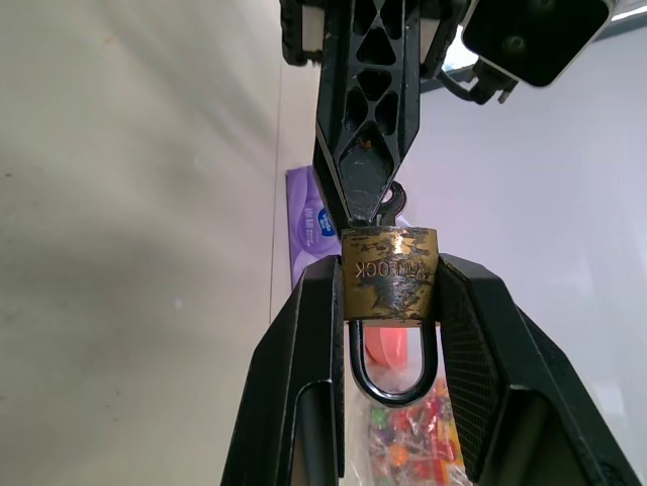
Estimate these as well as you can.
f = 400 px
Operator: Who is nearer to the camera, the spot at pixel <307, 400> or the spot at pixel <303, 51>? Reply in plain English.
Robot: The spot at pixel <307, 400>.
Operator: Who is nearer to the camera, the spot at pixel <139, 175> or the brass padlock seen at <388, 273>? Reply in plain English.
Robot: The brass padlock seen at <388, 273>.
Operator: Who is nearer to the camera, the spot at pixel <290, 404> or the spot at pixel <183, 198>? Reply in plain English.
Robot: The spot at pixel <290, 404>.
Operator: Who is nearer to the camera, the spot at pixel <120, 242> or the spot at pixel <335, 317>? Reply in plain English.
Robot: The spot at pixel <335, 317>.
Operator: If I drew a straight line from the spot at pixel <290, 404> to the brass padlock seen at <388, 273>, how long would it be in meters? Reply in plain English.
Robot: The distance is about 0.043m.
